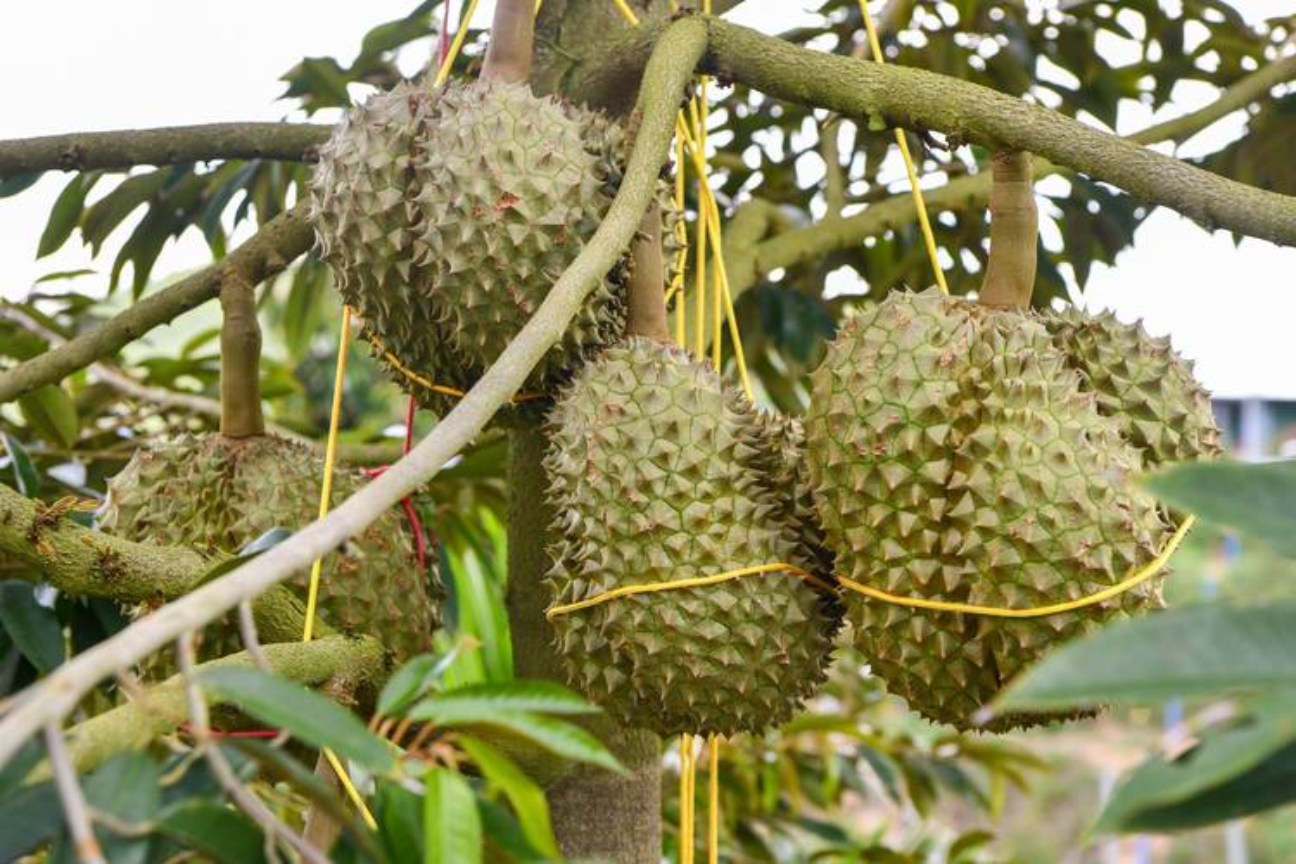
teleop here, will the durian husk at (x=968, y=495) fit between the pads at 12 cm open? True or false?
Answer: false
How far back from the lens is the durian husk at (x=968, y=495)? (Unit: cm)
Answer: 139.1
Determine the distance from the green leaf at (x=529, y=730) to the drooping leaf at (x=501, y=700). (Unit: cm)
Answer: 2.2
